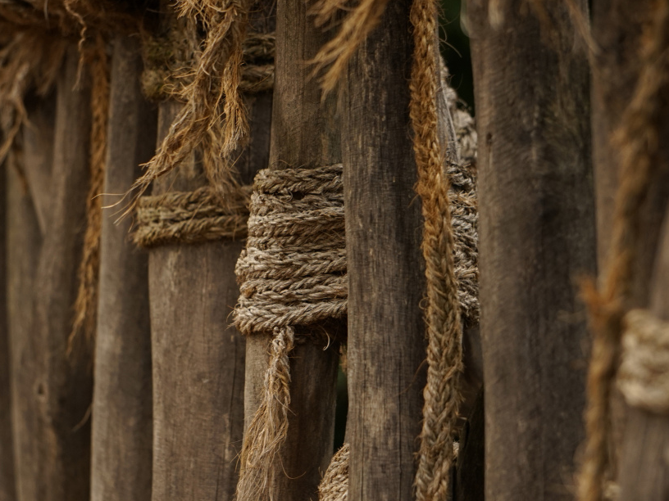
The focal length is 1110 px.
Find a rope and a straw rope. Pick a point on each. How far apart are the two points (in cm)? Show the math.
Rope: at (95, 193), depth ≈ 154.1 cm
Straw rope: at (190, 218), depth ≈ 133.8 cm
Difference in the image plane ≈ 15.5 cm
Depth difference = 154.1 − 133.8 = 20.3 cm
Distance = √(difference in the image plane² + depth difference²) = √(15.5² + 20.3²) = 25.5 cm
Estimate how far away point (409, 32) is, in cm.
116.9
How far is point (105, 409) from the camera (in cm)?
148.3
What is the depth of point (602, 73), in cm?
99.8
